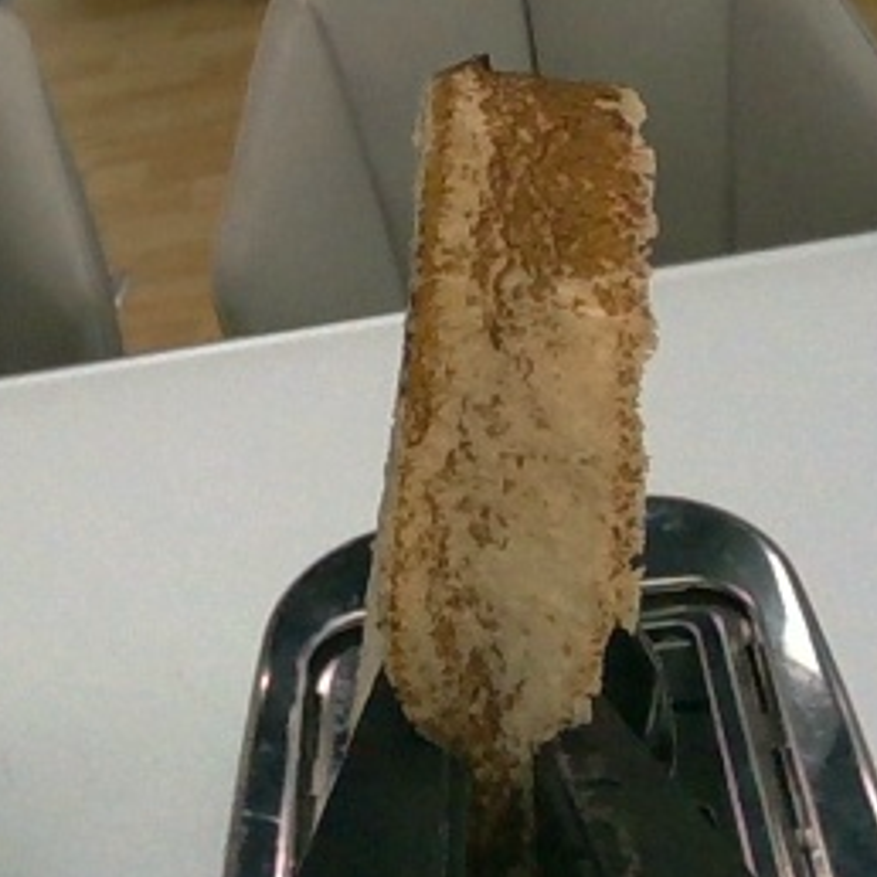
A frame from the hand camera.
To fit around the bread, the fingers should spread 1.7 cm.
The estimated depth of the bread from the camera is 9.0 cm.
